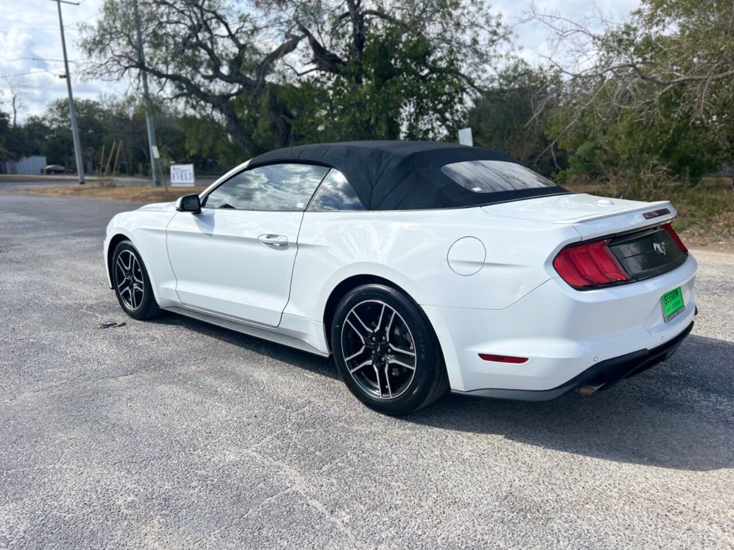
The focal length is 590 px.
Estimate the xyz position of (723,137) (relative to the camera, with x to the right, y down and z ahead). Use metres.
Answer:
(9.08, -3.51, 15.03)

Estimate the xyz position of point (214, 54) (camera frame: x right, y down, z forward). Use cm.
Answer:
(-646, -938, 2508)

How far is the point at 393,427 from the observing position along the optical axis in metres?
3.33

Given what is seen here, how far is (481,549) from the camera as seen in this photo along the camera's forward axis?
7.48 feet

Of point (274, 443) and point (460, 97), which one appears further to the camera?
point (460, 97)

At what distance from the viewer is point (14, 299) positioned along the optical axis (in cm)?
649

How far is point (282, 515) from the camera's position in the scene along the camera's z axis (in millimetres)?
2537

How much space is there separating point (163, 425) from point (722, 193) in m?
15.6

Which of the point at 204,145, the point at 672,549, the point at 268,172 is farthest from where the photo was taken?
the point at 204,145

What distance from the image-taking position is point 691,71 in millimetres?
12516

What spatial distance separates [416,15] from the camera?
20.6 m

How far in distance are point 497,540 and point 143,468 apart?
1.73 metres

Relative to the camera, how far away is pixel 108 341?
16.2ft

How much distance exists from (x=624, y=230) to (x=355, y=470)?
5.95 feet

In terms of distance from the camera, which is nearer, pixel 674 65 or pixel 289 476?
pixel 289 476

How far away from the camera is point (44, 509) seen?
2.60m

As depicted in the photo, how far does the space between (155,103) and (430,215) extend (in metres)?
26.4

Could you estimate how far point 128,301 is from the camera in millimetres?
5617

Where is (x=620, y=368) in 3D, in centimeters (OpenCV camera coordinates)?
(125, 46, 292)

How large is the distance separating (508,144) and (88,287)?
18.8 metres

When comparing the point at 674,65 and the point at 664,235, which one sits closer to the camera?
the point at 664,235

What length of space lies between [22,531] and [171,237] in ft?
9.07

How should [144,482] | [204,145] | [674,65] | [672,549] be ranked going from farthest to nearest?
[204,145] → [674,65] → [144,482] → [672,549]
